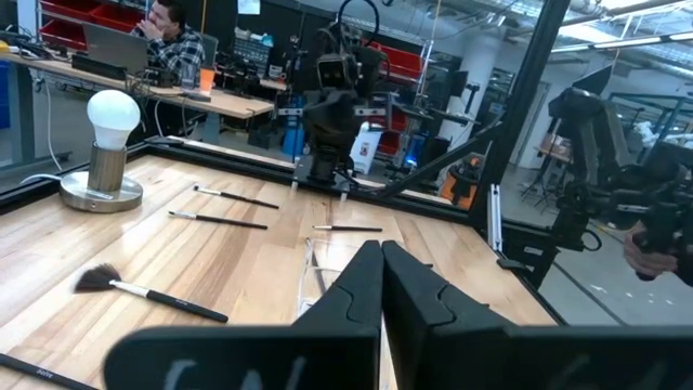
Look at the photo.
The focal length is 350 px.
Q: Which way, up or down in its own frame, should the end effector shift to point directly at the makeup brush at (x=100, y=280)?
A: down
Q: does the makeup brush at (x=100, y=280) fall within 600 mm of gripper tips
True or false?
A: true
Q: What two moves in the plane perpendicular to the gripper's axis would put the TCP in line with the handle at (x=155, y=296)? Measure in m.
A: left: 0.20 / down: 0.15
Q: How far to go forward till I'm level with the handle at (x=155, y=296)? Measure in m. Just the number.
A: 0.19
